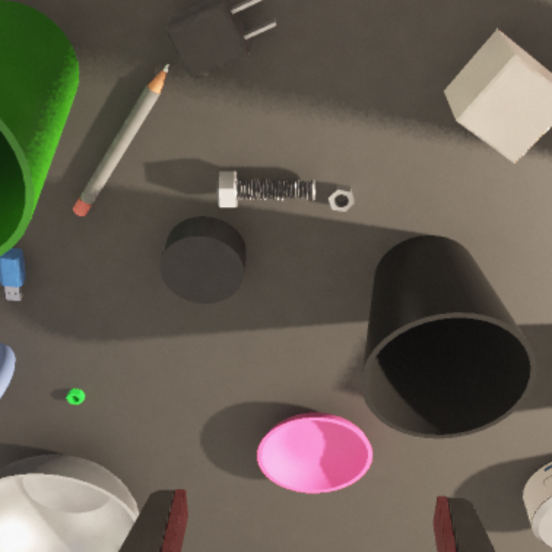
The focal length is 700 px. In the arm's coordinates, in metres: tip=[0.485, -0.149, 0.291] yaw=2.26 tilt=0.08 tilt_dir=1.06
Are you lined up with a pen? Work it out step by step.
Pen: pixel (120, 143)
Going straight down, the gripper lands at: (308, 43)
Gap right in the picture ≈ -0.097 m
Gap up in the picture ≈ -0.051 m
Picture right, in the arm's axes = (cos(yaw), sin(yaw)) = (cos(2.26), sin(2.26)) = (-0.636, 0.772)
Picture up, in the arm's axes = (-sin(yaw), cos(yaw)) = (-0.772, -0.636)
Move = gap right · picture right + gap up · picture up = -0.097 · (-0.636, 0.772) + (-0.051) · (-0.772, -0.636) = (0.101, -0.042) m
Goal = tip + move = (0.485, -0.149) + (0.101, -0.042) = (0.586, -0.191) m
Length of the move = √(0.101² + (-0.042)²) = 0.109 m
Lined up (within 0.02 m)? 0.109 ≥ 0.02, so no
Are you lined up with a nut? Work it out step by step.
Nut: pixel (343, 203)
Going straight down, the gripper lands at: (308, 43)
Gap right in the picture ≈ 0.021 m
Gap up in the picture ≈ -0.087 m
Picture right, in the arm's axes = (cos(yaw), sin(yaw)) = (cos(2.26), sin(2.26)) = (-0.636, 0.772)
Picture up, in the arm's axes = (-sin(yaw), cos(yaw)) = (-0.772, -0.636)
Move = gap right · picture right + gap up · picture up = 0.021 · (-0.636, 0.772) + (-0.087) · (-0.772, -0.636) = (0.054, 0.072) m
Goal = tip + move = (0.485, -0.149) + (0.054, 0.072) = (0.539, -0.077) m
Length of the move = √(0.054² + 0.072²) = 0.090 m
Lined up (within 0.02 m)? 0.090 ≥ 0.02, so no
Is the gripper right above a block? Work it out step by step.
Block: pixel (507, 97)
Going straight down, the gripper lands at: (308, 43)
Gap right in the picture ≈ 0.090 m
Gap up in the picture ≈ -0.010 m
Picture right, in the arm's axes = (cos(yaw), sin(yaw)) = (cos(2.26), sin(2.26)) = (-0.636, 0.772)
Picture up, in the arm's axes = (-sin(yaw), cos(yaw)) = (-0.772, -0.636)
Move = gap right · picture right + gap up · picture up = 0.090 · (-0.636, 0.772) + (-0.010) · (-0.772, -0.636) = (-0.050, 0.076) m
Goal = tip + move = (0.485, -0.149) + (-0.050, 0.076) = (0.435, -0.073) m
Length of the move = √((-0.050)² + 0.076²) = 0.091 m
Lined up (within 0.02 m)? 0.091 ≥ 0.02, so no
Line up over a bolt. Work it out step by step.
Bolt: pixel (257, 189)
Going straight down, the gripper lands at: (308, 43)
Gap right in the picture ≈ -0.026 m
Gap up in the picture ≈ -0.074 m
Picture right, in the arm's axes = (cos(yaw), sin(yaw)) = (cos(2.26), sin(2.26)) = (-0.636, 0.772)
Picture up, in the arm's axes = (-sin(yaw), cos(yaw)) = (-0.772, -0.636)
Move = gap right · picture right + gap up · picture up = -0.026 · (-0.636, 0.772) + (-0.074) · (-0.772, -0.636) = (0.074, 0.027) m
Goal = tip + move = (0.485, -0.149) + (0.074, 0.027) = (0.559, -0.122) m
Length of the move = √(0.074² + 0.027²) = 0.079 m
Lined up already (within 0.02 m)? 0.079 ≥ 0.02, so no
